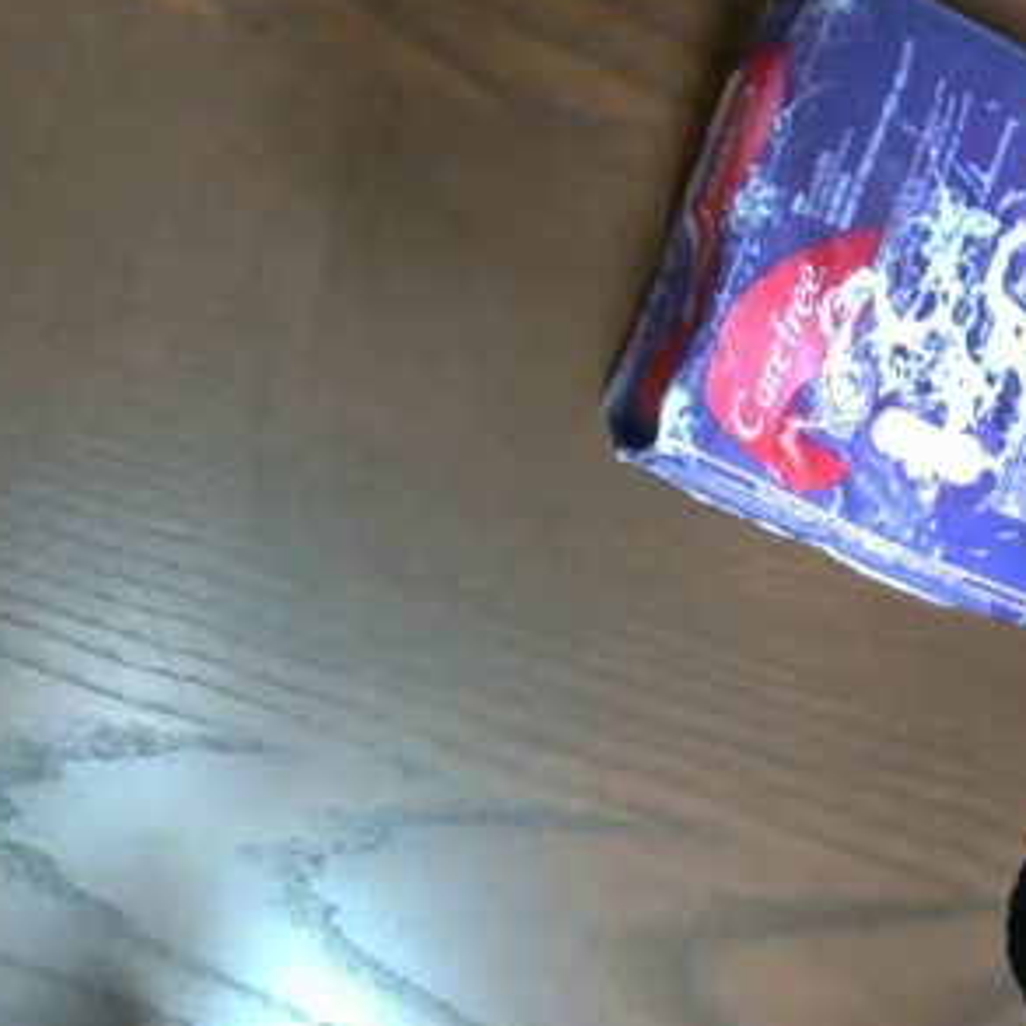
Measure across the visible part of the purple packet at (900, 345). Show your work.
Physical size ≈ 12.5 cm
Opposite edges: (820, 549), (1018, 47)
Size in the image = sqrt((1018 - 820)^2 + (549 - 47)^2) = 540 px
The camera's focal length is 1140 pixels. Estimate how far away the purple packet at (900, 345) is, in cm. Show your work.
Depth = focal length * physical size / size in the image = 1140 * 12.5 / 540 = 26.4 cm
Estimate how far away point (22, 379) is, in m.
0.294
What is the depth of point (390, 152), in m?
0.298
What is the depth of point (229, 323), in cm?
29.8
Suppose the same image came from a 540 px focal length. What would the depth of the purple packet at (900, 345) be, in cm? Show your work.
Depth = focal length * physical size / size in the image = 540 * 12.5 / 540 = 12.5 cm
